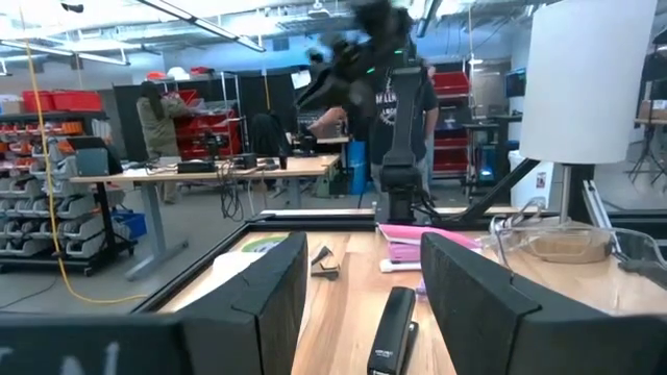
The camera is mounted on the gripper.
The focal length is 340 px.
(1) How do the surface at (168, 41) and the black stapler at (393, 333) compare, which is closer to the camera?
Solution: black stapler at (393, 333)
